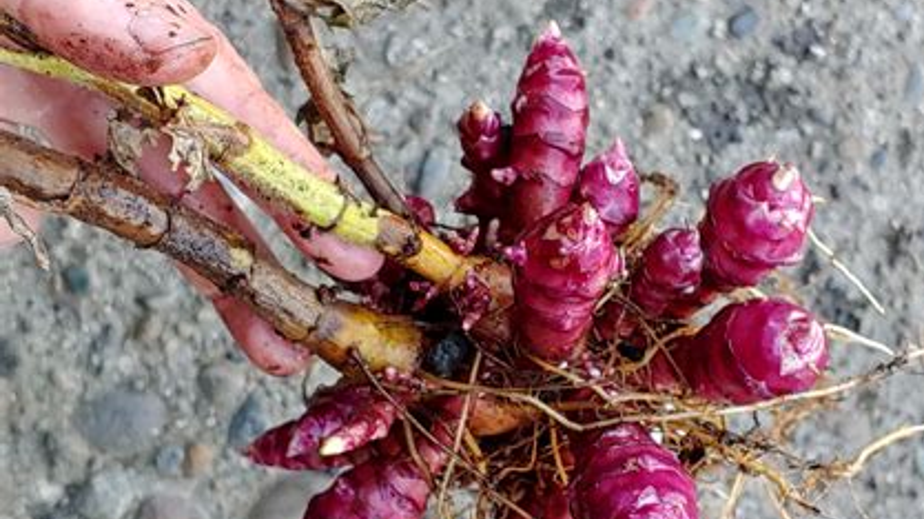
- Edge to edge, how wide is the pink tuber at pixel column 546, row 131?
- Around 0.8 in, I'd say.
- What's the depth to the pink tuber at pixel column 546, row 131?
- That's 25.5 in.
